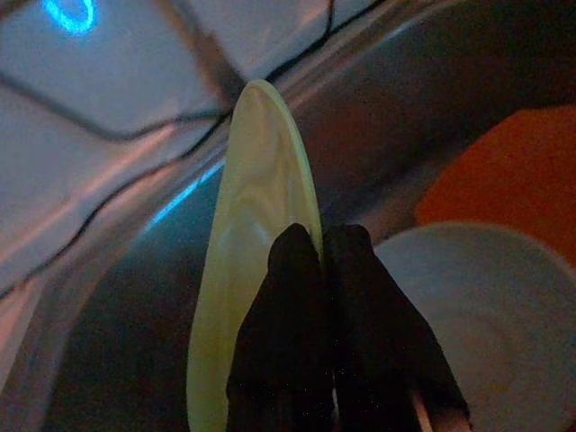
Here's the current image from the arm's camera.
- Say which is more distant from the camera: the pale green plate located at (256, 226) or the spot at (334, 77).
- The spot at (334, 77) is farther.
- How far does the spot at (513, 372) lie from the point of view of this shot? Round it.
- Roughly 0.22 metres from the viewpoint.
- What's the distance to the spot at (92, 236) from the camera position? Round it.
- Roughly 0.37 metres.
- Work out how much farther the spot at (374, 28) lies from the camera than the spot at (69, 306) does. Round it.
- Approximately 0.10 metres.
